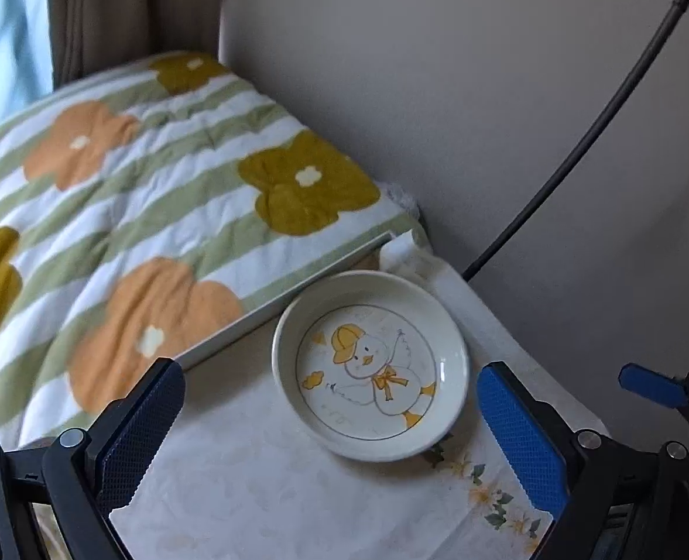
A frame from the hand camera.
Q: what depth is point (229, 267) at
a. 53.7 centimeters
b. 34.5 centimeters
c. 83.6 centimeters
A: a
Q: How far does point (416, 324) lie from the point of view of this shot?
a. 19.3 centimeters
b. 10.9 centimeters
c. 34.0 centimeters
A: c
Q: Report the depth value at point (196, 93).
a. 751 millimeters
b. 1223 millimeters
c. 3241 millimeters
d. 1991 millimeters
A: a
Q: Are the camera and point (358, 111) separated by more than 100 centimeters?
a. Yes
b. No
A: b
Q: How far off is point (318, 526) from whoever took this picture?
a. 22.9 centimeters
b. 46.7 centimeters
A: a
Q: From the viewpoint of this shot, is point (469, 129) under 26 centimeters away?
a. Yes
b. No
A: b
